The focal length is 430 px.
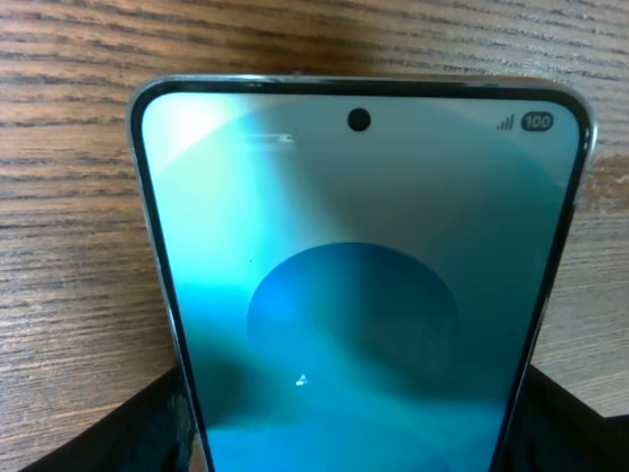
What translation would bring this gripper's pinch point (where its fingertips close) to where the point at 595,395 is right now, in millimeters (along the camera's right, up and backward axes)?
(110, -33, -72)

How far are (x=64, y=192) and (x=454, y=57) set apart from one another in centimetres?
7.6

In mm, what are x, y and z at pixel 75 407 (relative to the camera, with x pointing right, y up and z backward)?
(-50, -36, -95)

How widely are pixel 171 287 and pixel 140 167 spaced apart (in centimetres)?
2.0

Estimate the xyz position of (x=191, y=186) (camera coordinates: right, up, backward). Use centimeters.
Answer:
(-1.8, 0.7, -6.5)

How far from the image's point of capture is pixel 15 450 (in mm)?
95

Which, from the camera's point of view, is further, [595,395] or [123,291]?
[595,395]

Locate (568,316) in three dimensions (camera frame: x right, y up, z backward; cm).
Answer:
(8.5, -2.7, -13.4)

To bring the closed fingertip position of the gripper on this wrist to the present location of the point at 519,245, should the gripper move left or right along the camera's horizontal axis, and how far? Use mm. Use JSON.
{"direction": "right", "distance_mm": 25}

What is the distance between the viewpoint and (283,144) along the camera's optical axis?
0.202ft

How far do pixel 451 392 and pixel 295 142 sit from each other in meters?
0.055

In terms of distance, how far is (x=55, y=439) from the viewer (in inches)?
3.82

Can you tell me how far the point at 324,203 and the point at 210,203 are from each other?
1.7 cm

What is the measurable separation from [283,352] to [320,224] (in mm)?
25

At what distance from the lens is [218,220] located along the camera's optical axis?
0.067 m

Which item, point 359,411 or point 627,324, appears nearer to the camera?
point 359,411

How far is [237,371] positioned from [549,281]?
58 mm

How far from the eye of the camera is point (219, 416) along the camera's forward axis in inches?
3.27

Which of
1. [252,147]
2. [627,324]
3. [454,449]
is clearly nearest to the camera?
[252,147]

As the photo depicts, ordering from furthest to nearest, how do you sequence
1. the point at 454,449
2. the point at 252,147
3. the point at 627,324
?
the point at 627,324, the point at 454,449, the point at 252,147

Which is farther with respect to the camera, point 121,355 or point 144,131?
point 121,355

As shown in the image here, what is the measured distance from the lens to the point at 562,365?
147 millimetres

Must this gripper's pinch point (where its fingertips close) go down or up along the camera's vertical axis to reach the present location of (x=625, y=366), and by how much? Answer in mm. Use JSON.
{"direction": "down", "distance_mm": 21}

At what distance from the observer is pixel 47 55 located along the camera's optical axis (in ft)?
0.215

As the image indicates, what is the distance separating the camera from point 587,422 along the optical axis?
0.209 ft

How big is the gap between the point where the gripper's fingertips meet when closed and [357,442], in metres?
0.012

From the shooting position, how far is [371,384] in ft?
0.259
